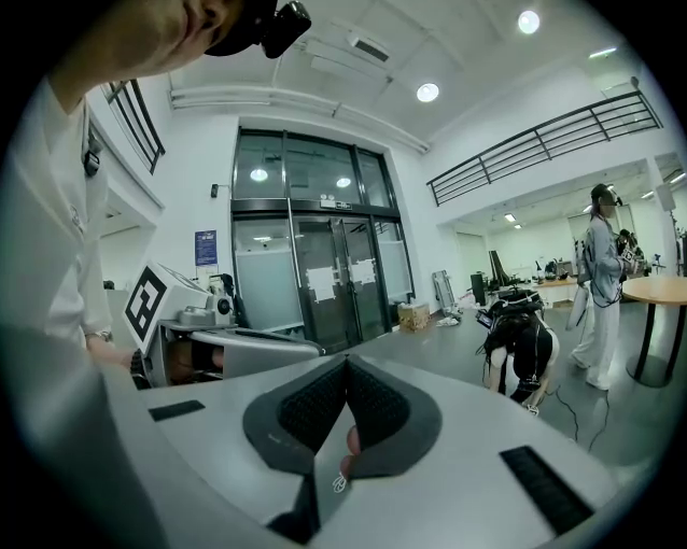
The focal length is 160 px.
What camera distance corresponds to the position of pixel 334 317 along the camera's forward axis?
2848 millimetres

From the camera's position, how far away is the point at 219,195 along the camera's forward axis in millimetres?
1883

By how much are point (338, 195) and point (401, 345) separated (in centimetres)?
318.4

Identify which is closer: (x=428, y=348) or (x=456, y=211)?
(x=428, y=348)

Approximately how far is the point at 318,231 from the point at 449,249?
3.751m

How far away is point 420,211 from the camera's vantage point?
371.3cm

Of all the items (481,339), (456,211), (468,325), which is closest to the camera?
(481,339)

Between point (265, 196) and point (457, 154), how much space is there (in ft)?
16.075

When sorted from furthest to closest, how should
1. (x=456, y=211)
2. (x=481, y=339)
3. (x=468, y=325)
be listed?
1. (x=456, y=211)
2. (x=468, y=325)
3. (x=481, y=339)

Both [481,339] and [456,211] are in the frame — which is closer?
[481,339]

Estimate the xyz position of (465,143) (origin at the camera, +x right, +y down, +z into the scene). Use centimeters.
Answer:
(326.0, -346.3, 296.0)

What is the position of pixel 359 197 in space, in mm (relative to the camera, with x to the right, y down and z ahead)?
(358, -1763, 3488)

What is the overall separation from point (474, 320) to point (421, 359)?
1.765 meters

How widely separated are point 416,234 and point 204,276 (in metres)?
4.076

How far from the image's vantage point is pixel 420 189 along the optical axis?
3.851 meters

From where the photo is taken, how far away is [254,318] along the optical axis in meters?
2.301

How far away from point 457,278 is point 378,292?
9.110ft

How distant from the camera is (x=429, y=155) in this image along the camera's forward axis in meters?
3.944

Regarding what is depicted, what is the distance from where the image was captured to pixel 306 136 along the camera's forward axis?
3.019m

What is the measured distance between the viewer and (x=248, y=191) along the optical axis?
243.1cm

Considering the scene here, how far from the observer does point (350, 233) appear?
3130 mm

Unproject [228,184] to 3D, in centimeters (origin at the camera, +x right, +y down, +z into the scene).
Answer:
(-173.9, -135.1, 196.3)

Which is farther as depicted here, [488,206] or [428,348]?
[488,206]
